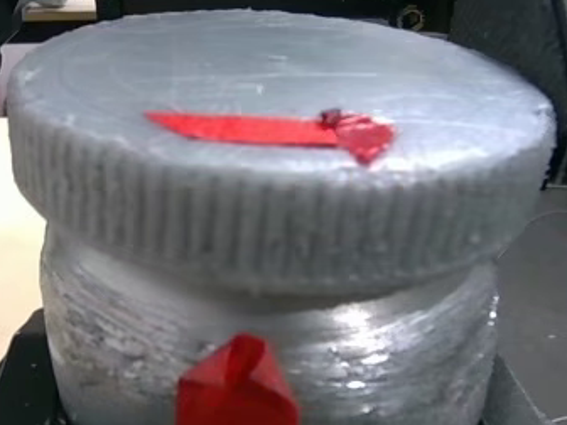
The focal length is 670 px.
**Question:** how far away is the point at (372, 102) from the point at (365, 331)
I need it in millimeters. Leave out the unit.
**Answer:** 21

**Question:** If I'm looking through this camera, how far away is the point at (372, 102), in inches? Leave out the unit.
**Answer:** 2.5

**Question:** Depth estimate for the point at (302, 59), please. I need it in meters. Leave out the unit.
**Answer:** 0.071

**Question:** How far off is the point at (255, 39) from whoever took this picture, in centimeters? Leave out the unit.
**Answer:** 7.6

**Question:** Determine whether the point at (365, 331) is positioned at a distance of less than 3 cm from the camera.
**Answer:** no

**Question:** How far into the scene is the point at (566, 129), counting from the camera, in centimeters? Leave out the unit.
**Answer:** 6.6

